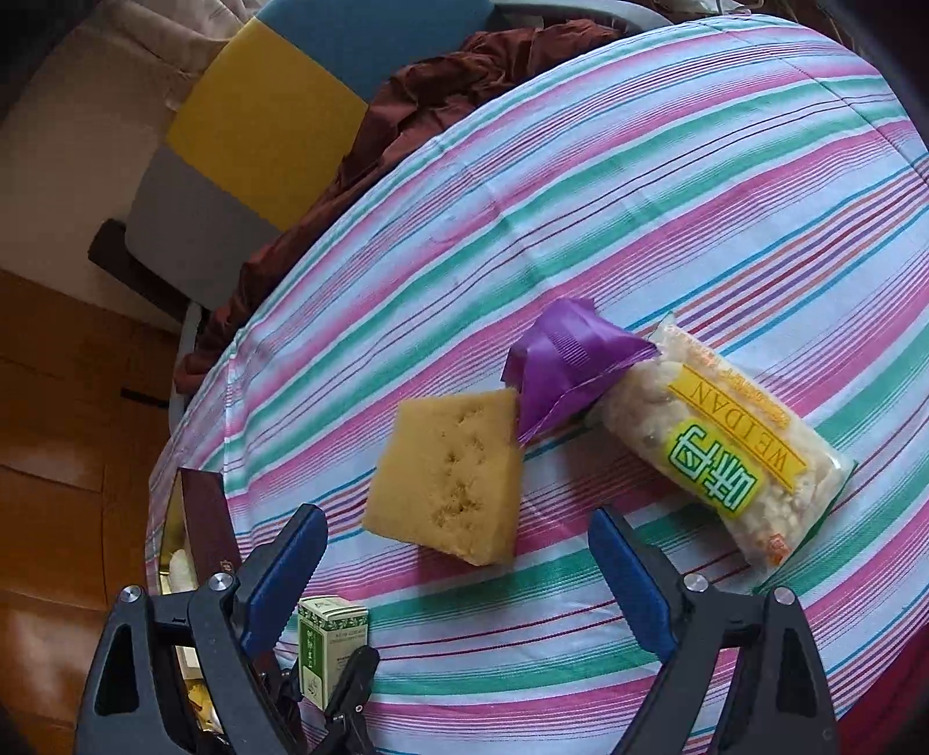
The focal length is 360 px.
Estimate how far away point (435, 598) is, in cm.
15.8
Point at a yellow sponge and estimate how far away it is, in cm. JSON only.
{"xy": [450, 473], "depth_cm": 13.6}
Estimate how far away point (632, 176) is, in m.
0.152
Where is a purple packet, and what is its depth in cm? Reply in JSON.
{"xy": [565, 367], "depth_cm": 11.5}
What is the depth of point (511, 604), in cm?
13.8
